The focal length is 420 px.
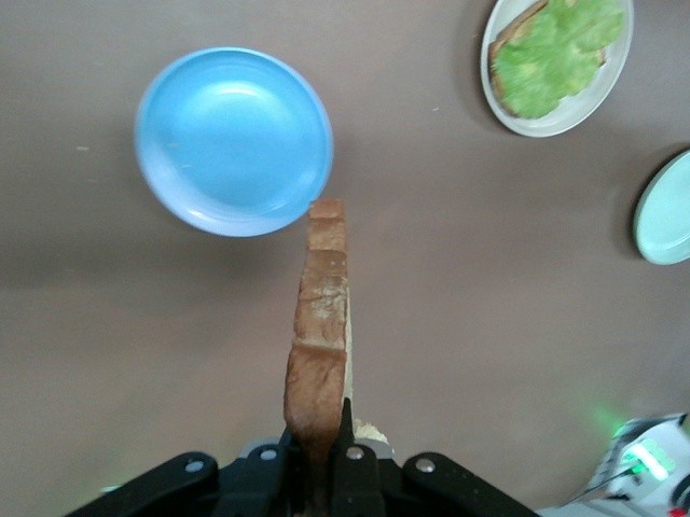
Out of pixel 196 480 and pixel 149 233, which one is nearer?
pixel 196 480

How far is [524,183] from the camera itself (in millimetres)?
582

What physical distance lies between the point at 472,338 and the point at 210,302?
41.7 centimetres

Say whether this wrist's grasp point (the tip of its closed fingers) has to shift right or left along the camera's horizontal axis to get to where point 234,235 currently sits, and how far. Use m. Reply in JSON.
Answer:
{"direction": "left", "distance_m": 0.122}

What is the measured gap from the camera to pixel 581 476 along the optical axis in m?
0.977

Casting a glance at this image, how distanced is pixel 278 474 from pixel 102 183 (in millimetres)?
440

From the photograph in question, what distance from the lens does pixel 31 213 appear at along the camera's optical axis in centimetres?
43.9

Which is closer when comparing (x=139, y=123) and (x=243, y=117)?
(x=139, y=123)

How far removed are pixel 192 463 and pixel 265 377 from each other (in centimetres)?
52.4

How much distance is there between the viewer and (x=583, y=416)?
2.854 feet

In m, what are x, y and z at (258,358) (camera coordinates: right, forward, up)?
(-0.129, 0.595, -0.136)

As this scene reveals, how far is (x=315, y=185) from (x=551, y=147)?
33.4 cm

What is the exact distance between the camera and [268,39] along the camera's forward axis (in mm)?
426

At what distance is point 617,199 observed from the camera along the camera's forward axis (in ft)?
2.092

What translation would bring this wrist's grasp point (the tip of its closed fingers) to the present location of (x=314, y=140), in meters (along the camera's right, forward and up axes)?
(-0.028, 0.302, 0.199)

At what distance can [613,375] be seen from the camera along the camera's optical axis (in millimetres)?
834

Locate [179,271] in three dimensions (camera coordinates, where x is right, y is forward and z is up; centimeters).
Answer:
(-20.7, 51.0, -1.1)

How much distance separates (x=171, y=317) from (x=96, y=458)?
0.861ft

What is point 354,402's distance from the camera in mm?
681

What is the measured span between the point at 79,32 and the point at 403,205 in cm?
38.7

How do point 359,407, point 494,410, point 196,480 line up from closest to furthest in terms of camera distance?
1. point 196,480
2. point 359,407
3. point 494,410

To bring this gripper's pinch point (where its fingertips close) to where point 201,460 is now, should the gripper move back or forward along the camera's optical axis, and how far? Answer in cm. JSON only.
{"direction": "back", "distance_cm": 5.3}

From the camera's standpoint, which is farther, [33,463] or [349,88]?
[33,463]

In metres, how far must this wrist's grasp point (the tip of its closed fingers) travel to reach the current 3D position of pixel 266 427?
0.543

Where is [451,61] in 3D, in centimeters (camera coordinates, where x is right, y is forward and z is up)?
(12.0, 48.4, 23.5)

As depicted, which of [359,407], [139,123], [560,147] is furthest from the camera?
[359,407]

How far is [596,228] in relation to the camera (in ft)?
2.142
